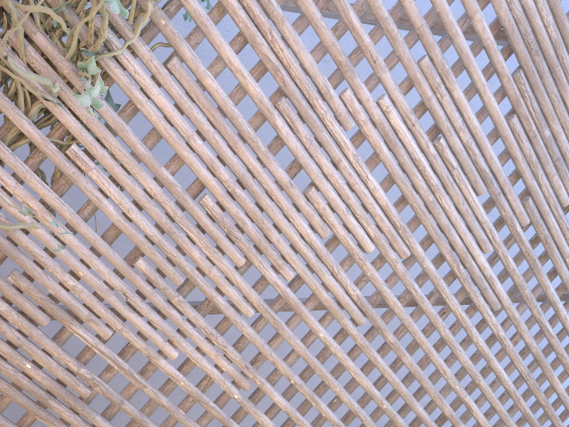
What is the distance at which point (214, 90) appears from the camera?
6.08ft

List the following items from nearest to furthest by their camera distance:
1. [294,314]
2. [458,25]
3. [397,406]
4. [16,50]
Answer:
[16,50] → [294,314] → [458,25] → [397,406]

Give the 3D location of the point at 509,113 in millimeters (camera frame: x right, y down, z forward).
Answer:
(704, -288, 2295)

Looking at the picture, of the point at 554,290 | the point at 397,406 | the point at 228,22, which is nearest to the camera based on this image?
the point at 554,290

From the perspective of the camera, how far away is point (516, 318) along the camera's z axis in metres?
2.31

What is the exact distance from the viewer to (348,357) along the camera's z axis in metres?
2.06

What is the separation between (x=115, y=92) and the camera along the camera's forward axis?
10.2 ft

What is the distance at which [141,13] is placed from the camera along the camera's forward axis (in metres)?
1.81

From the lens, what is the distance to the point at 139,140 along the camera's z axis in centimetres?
179

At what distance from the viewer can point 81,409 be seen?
174 cm

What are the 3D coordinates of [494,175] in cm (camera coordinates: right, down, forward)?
(66, -11, 223)

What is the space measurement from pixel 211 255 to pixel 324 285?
0.39 m

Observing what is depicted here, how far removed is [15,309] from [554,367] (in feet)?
6.28

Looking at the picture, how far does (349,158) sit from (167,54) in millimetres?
1390

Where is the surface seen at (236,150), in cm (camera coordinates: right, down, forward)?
(-12, -15, 189)

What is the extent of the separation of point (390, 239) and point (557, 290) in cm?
80

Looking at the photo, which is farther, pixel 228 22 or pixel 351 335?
pixel 228 22

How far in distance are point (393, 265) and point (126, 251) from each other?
1.47 meters

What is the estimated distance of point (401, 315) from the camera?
2.12 meters

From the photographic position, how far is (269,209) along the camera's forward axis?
1.93 metres

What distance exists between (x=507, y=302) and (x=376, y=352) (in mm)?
523

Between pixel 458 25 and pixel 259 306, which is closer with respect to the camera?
pixel 259 306

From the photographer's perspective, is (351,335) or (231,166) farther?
(351,335)
